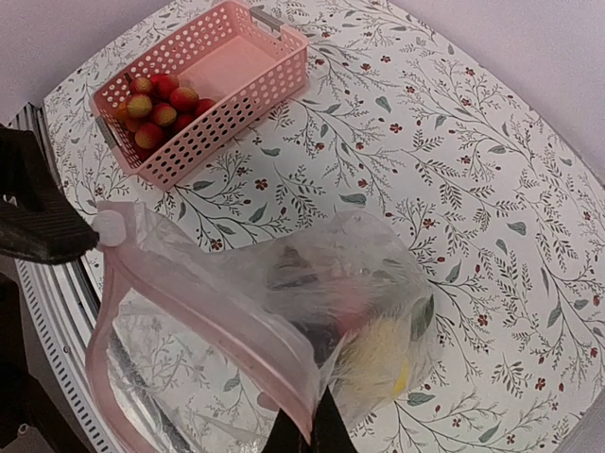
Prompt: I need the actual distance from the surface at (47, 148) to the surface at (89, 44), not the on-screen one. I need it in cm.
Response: 29.9 centimeters

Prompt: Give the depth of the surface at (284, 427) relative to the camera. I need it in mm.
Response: 65 millimeters

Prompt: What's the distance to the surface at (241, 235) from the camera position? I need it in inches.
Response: 15.5 inches

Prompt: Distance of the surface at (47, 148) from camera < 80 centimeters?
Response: yes

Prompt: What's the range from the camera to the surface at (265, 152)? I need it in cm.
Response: 42.8 centimeters

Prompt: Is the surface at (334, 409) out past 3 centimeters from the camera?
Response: yes

